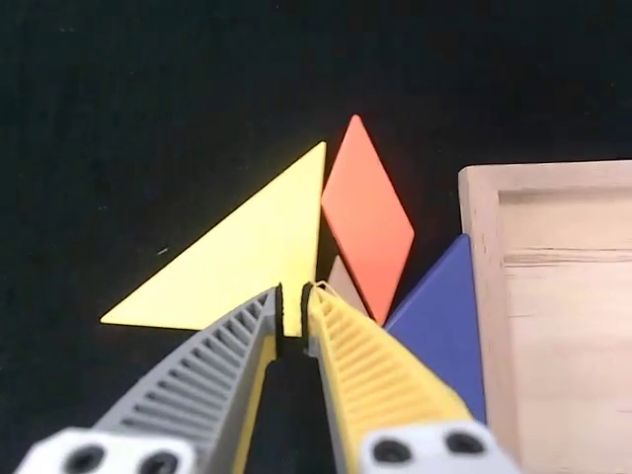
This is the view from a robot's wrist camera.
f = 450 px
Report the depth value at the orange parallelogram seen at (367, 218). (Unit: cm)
I'd estimate 15.8 cm.

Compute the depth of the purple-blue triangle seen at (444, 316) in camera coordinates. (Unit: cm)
It's 15.2 cm away.

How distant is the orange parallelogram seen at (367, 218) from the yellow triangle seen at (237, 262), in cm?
Roughly 4.8 cm.

